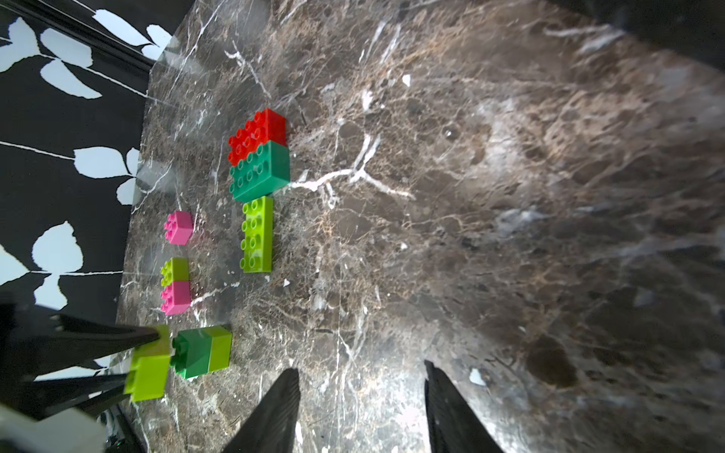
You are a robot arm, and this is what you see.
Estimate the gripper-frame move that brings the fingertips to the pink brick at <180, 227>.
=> Left 0.244 m, down 0.058 m, forward 0.245 m.
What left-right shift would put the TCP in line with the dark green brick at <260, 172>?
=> Left 0.084 m.
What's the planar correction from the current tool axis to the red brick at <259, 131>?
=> Left 0.088 m, up 0.063 m.
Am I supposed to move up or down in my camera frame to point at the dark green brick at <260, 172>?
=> Up.
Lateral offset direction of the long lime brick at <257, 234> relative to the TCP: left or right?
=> Left.
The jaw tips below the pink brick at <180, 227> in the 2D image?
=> Yes.
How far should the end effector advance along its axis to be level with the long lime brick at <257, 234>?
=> 0.140 m.
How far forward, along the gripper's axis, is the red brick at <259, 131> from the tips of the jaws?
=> 0.168 m.
